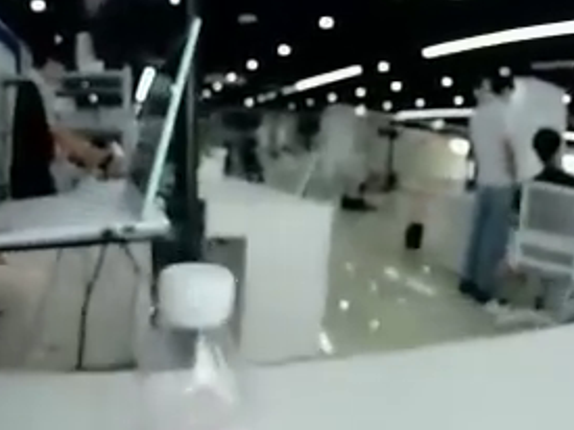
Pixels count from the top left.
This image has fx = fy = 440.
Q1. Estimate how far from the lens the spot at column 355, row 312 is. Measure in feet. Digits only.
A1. 9.4

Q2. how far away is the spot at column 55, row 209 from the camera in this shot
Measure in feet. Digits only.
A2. 1.9

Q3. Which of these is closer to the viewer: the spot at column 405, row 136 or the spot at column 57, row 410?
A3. spot at column 57, row 410

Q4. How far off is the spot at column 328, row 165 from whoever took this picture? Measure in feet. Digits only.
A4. 16.5

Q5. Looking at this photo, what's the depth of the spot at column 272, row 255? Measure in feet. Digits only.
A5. 6.2

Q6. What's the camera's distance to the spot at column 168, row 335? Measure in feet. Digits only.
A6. 0.6

